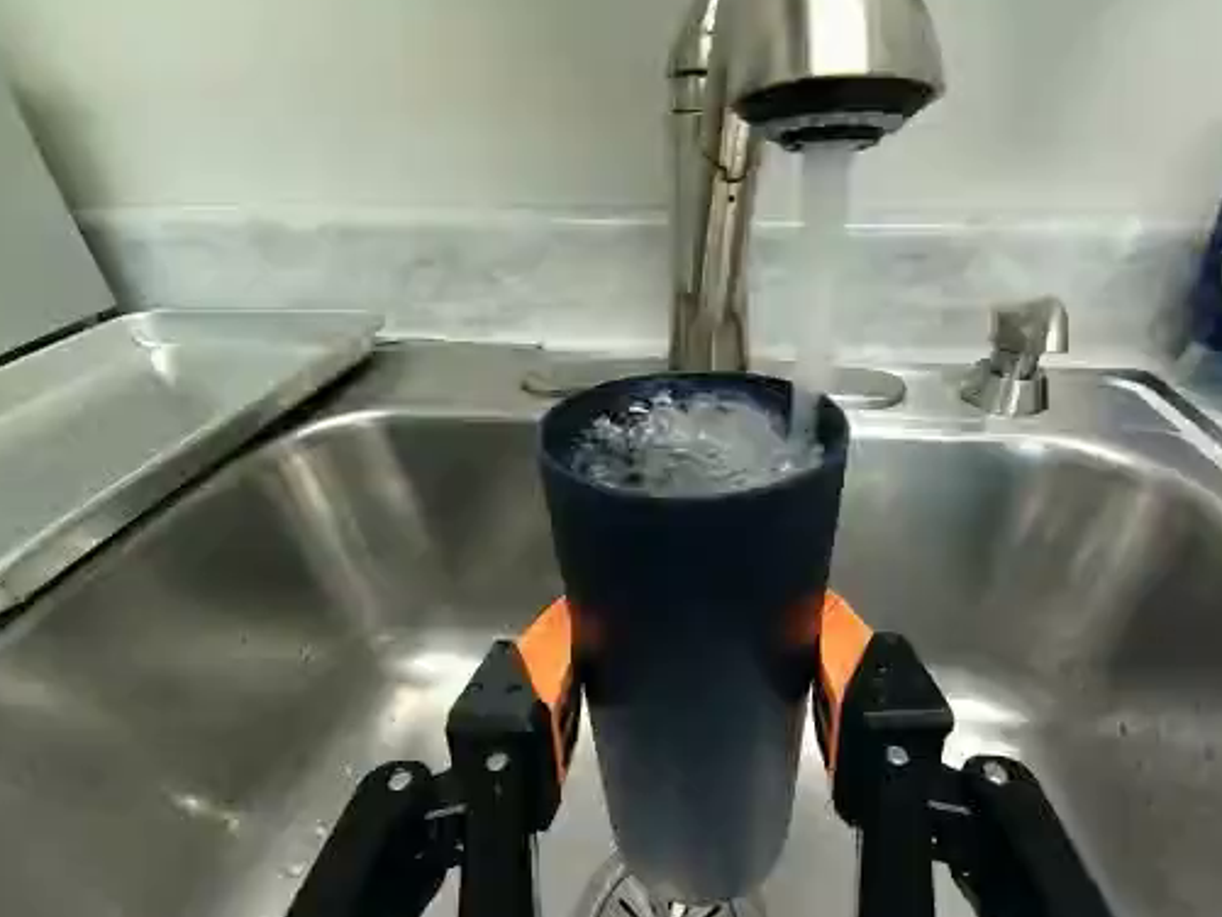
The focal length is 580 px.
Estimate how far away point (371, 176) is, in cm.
43.2
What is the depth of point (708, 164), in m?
0.270
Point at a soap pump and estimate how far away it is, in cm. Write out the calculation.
Pixel: (1013, 362)
Edges: (996, 416), (1036, 301)
Apparent size = sqrt((1036 - 996)^2 + (416 - 301)^2) = 122 px
Actual size ≈ 6.8 cm
Depth = focal length * actual size / apparent size = 580 * 6.8 / 122 = 32.3 cm
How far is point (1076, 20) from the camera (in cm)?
34.6
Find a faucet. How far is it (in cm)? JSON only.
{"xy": [828, 35], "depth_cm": 12.7}
